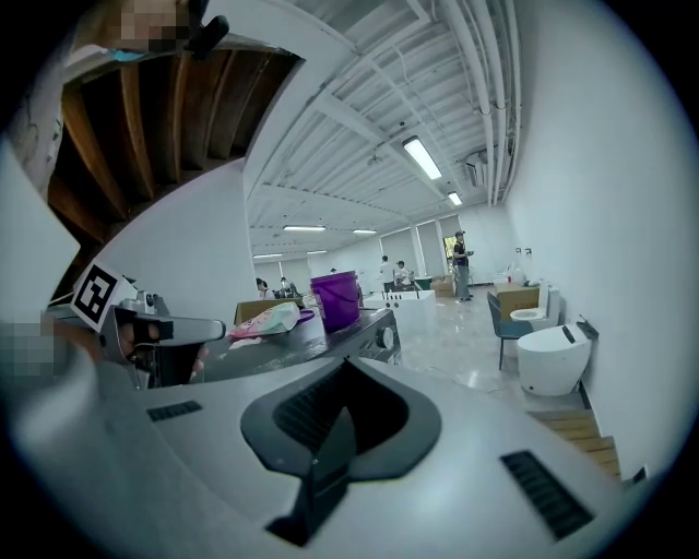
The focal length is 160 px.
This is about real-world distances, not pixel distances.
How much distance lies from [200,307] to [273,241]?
126.57 inches

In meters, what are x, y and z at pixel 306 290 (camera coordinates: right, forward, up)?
(-1.241, 4.682, -0.372)

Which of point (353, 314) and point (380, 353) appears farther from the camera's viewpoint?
point (353, 314)

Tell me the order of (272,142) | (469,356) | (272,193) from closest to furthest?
(272,142)
(469,356)
(272,193)

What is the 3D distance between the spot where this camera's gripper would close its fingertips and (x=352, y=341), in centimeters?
31.4

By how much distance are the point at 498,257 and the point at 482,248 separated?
0.480 meters

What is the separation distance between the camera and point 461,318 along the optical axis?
2.701 m

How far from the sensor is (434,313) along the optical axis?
2940 millimetres

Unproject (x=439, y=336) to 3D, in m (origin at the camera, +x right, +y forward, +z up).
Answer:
(1.410, 2.317, -0.918)

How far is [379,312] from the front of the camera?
57.0cm

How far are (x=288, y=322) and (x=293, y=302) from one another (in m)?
0.129

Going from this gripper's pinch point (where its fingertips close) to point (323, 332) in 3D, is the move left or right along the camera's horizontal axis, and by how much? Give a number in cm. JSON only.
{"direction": "left", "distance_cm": 6.9}

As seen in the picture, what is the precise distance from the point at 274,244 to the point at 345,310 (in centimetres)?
421.3

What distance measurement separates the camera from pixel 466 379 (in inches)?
51.98

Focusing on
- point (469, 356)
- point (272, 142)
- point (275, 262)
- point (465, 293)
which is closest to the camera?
point (272, 142)

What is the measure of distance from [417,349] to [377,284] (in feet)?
9.007

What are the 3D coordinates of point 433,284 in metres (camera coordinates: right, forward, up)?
(2.338, 4.321, -0.176)

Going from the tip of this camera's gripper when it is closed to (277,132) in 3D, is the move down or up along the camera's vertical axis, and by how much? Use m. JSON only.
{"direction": "up", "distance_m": 1.351}

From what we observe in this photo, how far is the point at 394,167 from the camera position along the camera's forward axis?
7.947ft

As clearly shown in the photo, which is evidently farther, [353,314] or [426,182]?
[426,182]

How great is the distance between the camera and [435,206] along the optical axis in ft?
12.872

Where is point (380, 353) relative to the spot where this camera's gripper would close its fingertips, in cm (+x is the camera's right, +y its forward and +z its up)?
(10.2, 36.4, -17.4)

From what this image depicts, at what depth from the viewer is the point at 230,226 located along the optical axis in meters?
1.421

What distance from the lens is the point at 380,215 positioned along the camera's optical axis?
430.7 cm

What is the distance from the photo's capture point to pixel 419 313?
2.674 meters

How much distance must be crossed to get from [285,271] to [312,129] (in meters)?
3.581

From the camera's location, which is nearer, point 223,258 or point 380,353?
point 380,353
